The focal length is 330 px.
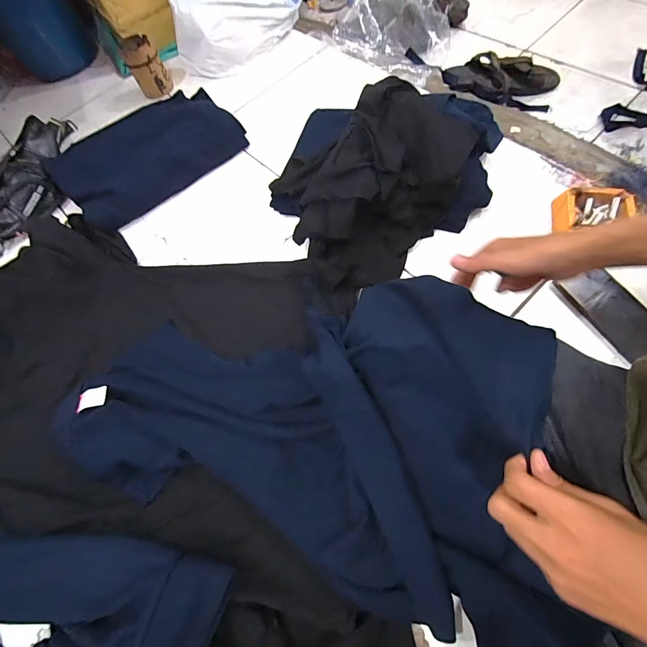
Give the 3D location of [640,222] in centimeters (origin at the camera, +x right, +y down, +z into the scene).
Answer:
(30.8, -9.8, 32.5)

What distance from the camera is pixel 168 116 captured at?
33.67 inches

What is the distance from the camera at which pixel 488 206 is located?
2.017ft

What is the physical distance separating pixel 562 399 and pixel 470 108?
0.545 m

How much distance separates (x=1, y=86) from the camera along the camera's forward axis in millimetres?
1028

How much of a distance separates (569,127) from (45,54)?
58.23 inches

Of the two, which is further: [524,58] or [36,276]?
[524,58]

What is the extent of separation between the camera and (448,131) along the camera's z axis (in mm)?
581

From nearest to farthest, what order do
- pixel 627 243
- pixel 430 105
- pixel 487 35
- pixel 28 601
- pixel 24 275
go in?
1. pixel 627 243
2. pixel 28 601
3. pixel 430 105
4. pixel 24 275
5. pixel 487 35

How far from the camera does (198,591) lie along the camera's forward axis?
40.4 centimetres

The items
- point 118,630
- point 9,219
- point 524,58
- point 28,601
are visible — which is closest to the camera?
point 118,630

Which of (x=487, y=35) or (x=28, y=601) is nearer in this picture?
(x=28, y=601)

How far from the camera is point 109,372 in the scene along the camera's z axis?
0.555 m

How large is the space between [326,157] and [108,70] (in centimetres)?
102.1

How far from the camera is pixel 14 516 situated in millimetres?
486

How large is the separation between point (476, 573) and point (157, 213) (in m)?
0.852

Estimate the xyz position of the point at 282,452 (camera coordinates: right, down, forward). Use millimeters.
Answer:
(-58, 181, 468)

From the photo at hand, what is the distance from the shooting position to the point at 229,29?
2.911ft

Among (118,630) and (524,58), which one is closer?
(118,630)

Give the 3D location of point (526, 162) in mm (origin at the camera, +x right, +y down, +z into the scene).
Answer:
(398, -316, 654)

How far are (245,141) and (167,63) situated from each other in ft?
1.839

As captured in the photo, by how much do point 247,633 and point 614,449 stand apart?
444 mm

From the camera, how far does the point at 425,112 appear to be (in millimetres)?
580
